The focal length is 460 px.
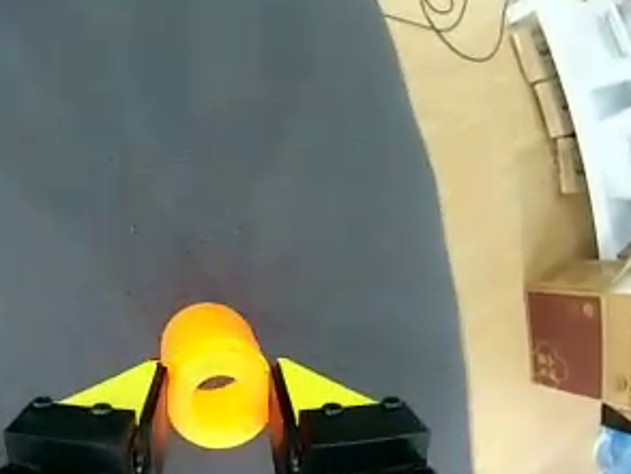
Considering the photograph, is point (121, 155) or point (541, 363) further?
point (541, 363)

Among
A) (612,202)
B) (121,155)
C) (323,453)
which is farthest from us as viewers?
(612,202)

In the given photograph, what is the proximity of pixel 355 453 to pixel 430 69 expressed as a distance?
1200mm

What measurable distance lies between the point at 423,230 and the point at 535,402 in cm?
145.4

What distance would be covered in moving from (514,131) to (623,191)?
16.37 inches

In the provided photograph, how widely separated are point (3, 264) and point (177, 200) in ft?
0.228

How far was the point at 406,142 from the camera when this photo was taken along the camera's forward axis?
0.187m

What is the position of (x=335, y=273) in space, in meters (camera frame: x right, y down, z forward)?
(0.008, 0.014, 0.178)

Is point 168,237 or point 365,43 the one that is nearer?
point 168,237

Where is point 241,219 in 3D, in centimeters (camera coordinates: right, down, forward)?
(-2.7, -0.6, 16.4)

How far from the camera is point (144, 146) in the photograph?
151 mm

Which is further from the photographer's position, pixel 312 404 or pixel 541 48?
pixel 541 48

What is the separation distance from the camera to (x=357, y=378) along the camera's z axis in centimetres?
18.3

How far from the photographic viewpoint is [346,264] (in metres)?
0.179

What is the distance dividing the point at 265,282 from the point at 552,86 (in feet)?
4.773

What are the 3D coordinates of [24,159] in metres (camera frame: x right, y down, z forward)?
(-0.103, -0.027, 0.136)

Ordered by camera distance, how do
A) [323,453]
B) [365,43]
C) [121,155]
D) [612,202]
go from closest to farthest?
[323,453] → [121,155] → [365,43] → [612,202]

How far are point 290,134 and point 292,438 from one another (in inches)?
4.57

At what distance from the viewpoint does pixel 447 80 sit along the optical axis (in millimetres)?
1155

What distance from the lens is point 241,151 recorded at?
0.164 metres

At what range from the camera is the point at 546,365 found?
1240 millimetres

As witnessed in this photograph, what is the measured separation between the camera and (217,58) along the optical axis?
15.9cm

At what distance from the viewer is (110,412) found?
0.081 metres
